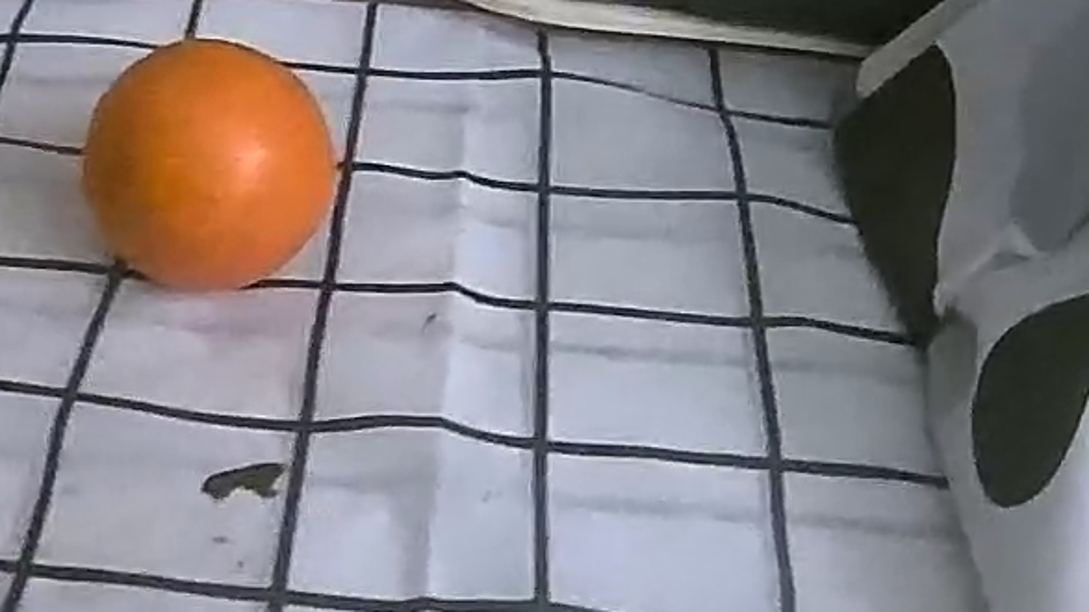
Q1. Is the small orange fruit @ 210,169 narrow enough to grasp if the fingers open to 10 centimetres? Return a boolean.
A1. True

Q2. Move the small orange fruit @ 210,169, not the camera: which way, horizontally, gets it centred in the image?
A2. Right

